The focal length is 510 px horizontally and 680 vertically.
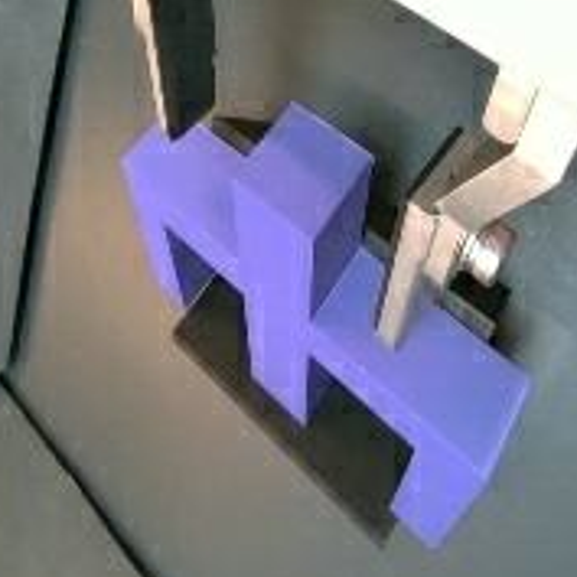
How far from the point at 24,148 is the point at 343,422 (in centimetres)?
23.8

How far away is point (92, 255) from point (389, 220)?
203 mm

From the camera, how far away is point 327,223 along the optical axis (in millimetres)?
144

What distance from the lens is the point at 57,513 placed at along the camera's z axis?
34.0cm

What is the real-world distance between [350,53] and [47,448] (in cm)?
29.4

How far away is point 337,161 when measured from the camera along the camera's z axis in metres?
0.153

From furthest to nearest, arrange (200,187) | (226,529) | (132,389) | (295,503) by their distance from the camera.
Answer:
1. (132,389)
2. (226,529)
3. (295,503)
4. (200,187)

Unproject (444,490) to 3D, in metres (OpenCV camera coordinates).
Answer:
(0.051, 0.049, 0.167)

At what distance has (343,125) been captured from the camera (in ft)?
0.759

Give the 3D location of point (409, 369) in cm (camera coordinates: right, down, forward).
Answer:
(3.7, 1.9, 16.0)

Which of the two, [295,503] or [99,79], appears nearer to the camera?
[295,503]

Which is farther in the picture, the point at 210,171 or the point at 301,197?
the point at 210,171

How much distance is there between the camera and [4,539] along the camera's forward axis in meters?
0.333

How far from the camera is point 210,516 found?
298mm

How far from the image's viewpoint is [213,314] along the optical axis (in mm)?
247

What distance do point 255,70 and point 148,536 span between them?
0.756ft

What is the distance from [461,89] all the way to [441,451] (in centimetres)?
11.1

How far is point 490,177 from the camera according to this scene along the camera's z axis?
0.097m

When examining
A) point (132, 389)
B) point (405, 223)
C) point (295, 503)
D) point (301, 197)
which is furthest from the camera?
point (132, 389)

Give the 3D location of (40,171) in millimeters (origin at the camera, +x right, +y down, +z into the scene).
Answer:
(-168, -60, 334)

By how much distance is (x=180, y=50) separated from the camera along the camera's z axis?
15.0 centimetres

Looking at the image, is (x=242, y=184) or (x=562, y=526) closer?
(x=242, y=184)

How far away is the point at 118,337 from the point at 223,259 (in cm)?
16.0
